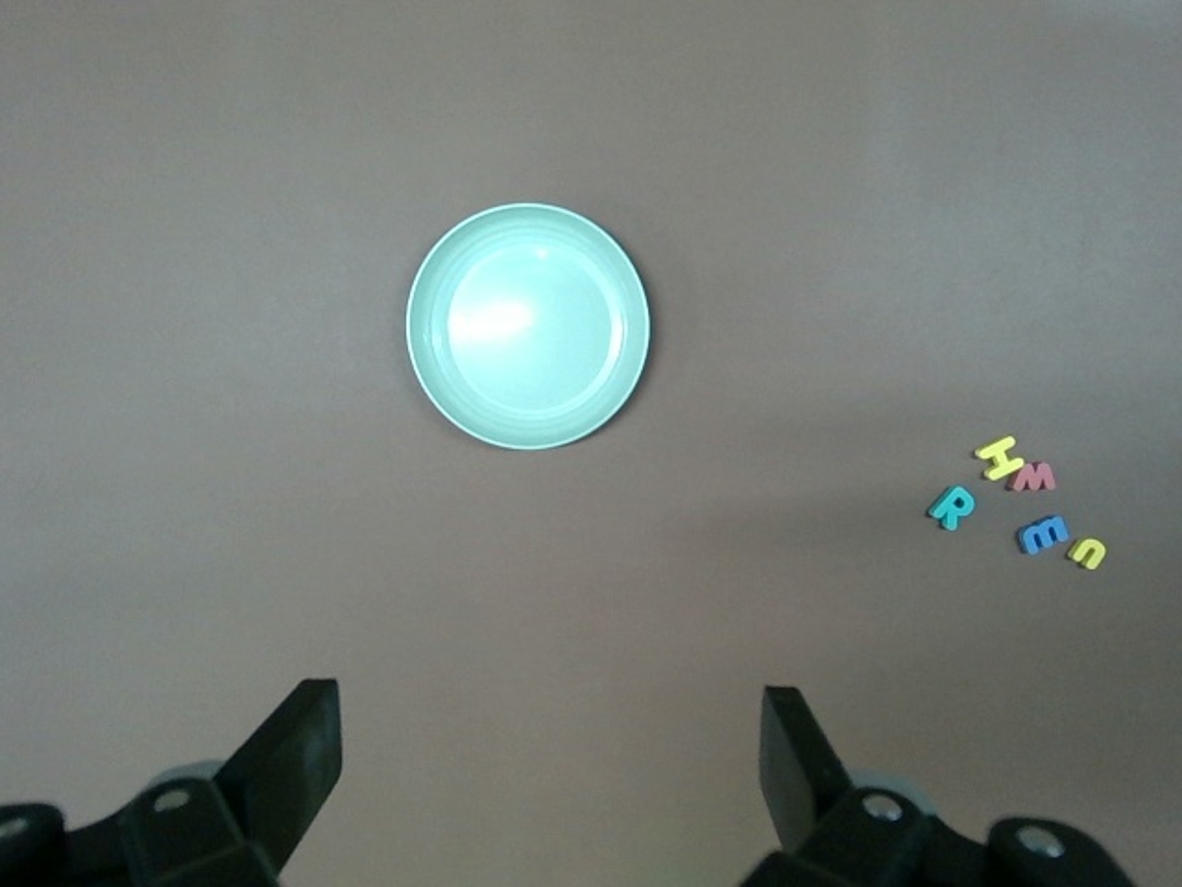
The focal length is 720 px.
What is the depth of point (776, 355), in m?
0.61
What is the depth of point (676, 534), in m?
0.63
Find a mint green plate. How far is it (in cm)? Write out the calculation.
Position in the image: (527, 309)
Edges: (528, 204), (528, 448)
Size in the image = 448 - 204 = 244 px
Real size ~ 19.9 cm
Distance from the camera = focal length * real size / size in the image = 720 * 19.9 / 244 = 58.7 cm
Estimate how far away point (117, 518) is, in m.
0.64
